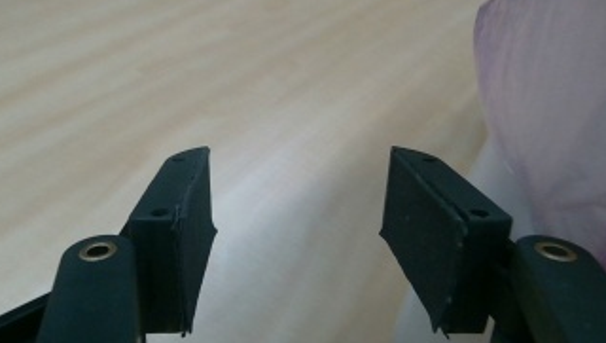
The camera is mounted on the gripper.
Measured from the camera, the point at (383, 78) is 27.5 centimeters away.
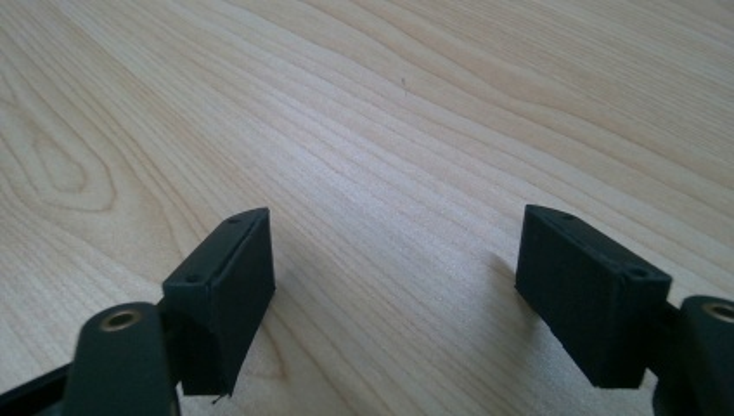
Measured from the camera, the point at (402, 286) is 10.5 centimeters away.
